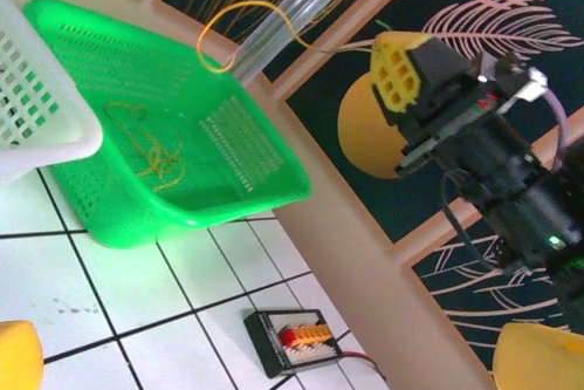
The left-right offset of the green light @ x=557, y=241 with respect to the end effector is 20.0cm to the right.
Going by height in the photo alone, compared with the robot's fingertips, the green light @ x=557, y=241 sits higher.
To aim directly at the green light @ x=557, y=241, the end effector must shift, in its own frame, down.
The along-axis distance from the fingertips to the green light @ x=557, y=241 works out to 19.3cm.
